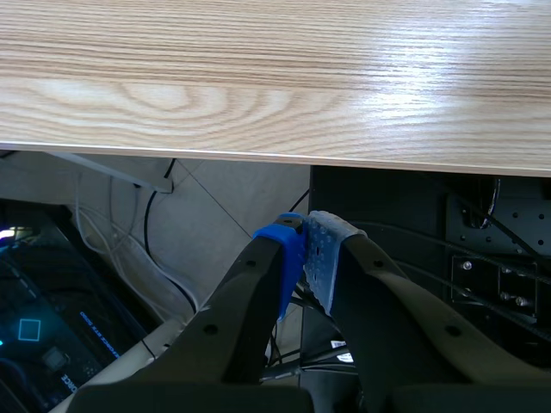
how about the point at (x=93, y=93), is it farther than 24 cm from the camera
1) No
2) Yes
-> 1
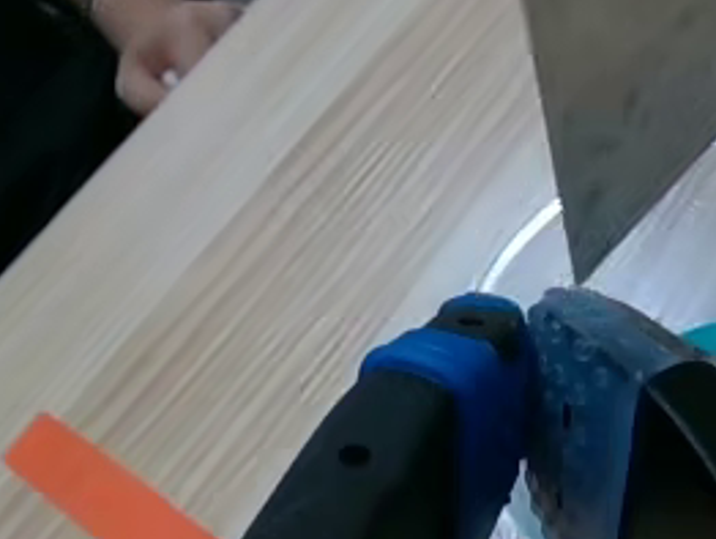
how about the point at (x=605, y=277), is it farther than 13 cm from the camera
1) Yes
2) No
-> 1
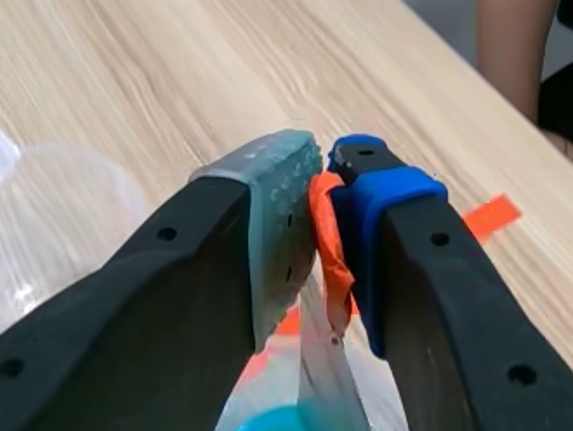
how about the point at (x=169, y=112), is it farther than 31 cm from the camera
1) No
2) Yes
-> 2
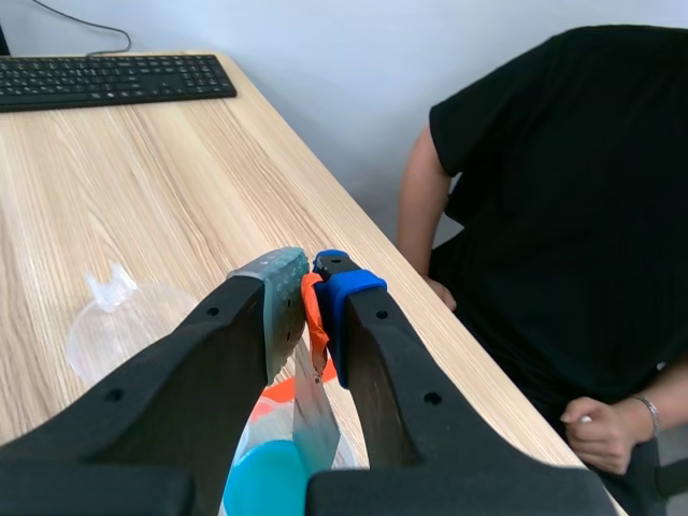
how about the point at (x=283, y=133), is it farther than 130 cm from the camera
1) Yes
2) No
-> 2
